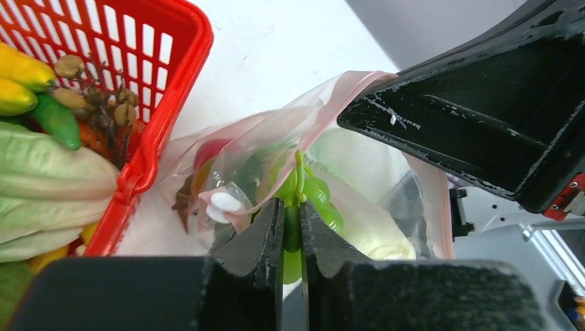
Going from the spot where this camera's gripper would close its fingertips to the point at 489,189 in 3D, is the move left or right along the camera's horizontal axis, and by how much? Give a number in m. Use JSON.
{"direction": "right", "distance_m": 0.083}

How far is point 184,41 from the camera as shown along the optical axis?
0.249 m

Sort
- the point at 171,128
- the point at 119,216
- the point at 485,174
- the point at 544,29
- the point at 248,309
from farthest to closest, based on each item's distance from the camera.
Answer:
the point at 171,128 → the point at 119,216 → the point at 485,174 → the point at 544,29 → the point at 248,309

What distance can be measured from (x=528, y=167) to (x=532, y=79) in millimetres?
33

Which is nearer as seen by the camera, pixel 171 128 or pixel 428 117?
pixel 428 117

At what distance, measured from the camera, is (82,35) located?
0.288 m

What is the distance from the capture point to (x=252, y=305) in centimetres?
5.1

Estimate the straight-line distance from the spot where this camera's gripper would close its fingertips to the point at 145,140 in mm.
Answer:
114

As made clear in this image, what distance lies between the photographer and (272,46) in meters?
0.552

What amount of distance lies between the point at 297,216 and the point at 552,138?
0.102 m

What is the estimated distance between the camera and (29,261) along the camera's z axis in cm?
27.1

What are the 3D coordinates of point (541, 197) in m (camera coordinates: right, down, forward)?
(0.093, 0.011, 0.110)

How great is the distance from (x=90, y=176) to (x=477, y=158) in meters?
0.300

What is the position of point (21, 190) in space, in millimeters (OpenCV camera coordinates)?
(-213, 17, 230)

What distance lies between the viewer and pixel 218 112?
18.87 inches

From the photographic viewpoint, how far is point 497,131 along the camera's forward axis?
4.69 inches

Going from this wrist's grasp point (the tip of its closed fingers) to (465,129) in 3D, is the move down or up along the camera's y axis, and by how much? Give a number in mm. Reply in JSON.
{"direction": "up", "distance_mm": 35}

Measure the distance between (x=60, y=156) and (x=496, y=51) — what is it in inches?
12.37

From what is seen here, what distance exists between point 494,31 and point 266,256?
13.0cm

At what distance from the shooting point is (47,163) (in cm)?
24.6

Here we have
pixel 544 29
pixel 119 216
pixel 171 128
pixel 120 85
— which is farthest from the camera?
pixel 120 85

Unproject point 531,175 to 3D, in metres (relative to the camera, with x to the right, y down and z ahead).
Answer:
(0.092, 0.002, 0.113)

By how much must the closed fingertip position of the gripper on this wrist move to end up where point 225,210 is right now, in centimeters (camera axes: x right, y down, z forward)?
(-3.5, 0.4, 1.0)

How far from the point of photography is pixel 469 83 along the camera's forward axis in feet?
0.380

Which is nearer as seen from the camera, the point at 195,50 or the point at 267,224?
the point at 267,224

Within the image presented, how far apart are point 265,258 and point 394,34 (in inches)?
27.95
